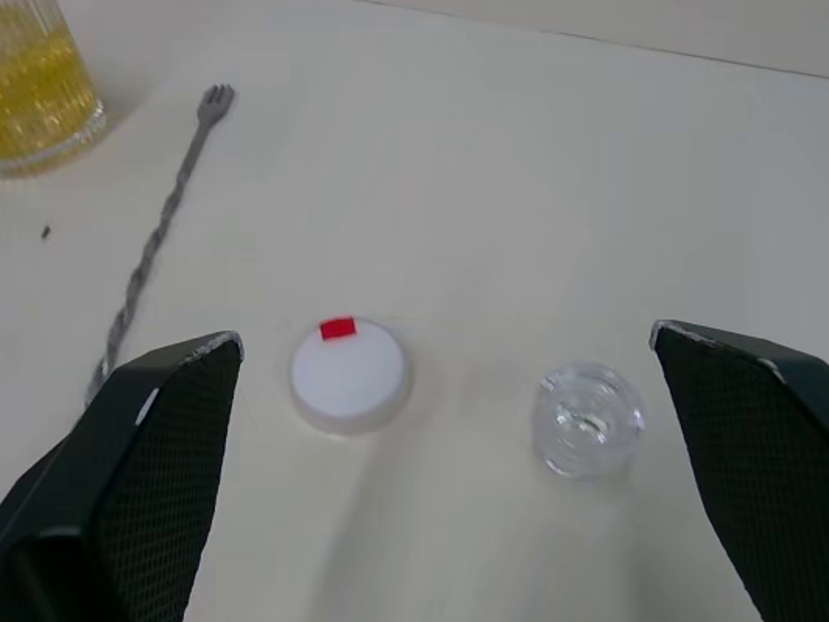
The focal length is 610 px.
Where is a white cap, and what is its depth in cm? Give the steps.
Location: (345, 374)
Edges: (289, 374), (410, 374)
Size in pixels = 410 - 289 = 121 px
Actual size ≈ 3.9 cm
Depth = focal length * actual size / size in pixels = 610 * 3.9 / 121 = 19.7 cm
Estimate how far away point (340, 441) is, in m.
0.187
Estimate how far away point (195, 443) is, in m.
0.080
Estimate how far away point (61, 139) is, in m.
0.271
